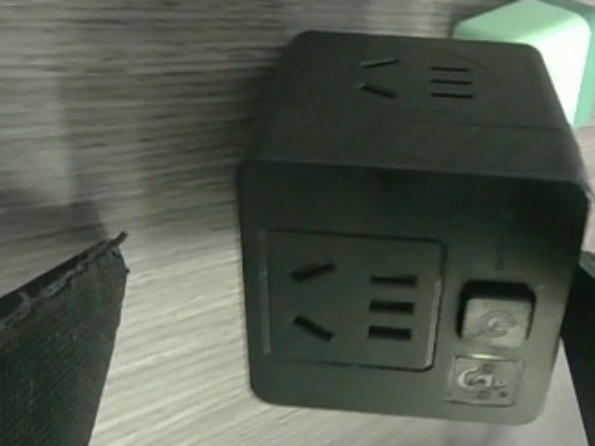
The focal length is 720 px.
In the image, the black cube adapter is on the right.
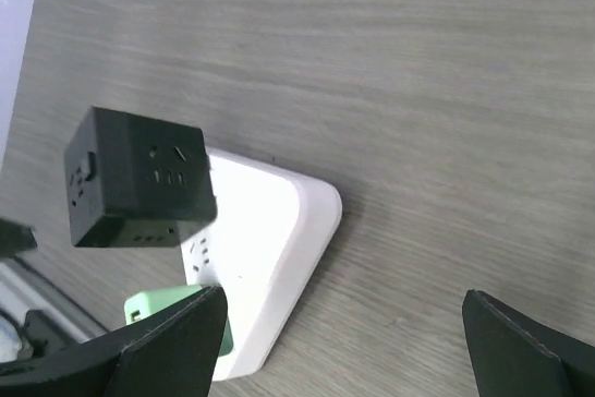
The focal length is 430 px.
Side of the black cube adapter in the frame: left.
